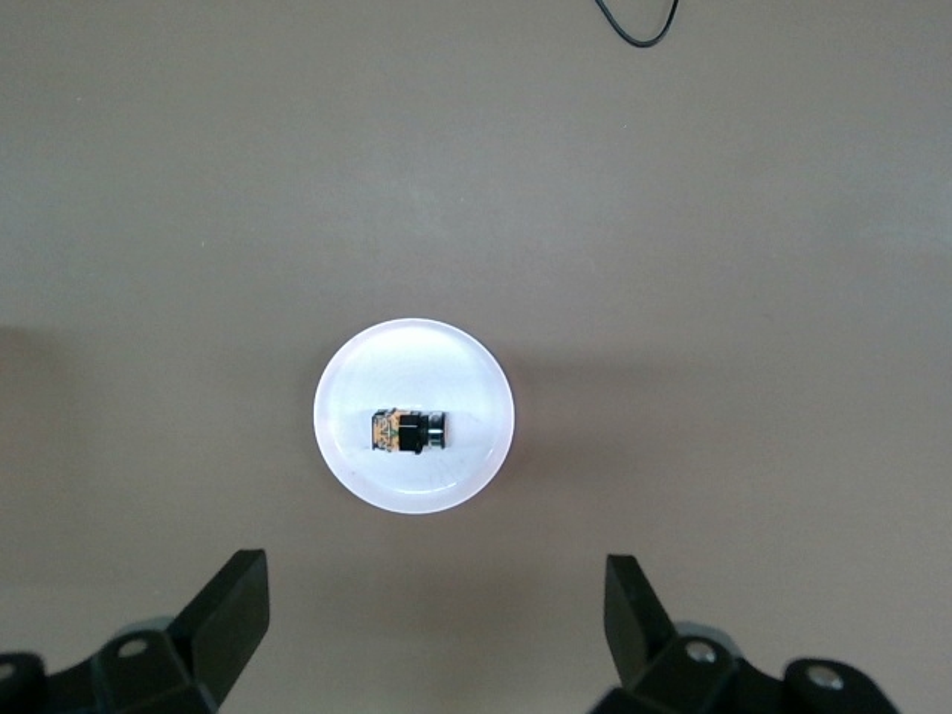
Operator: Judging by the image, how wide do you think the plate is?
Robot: 0.184 m
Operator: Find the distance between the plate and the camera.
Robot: 0.536 m
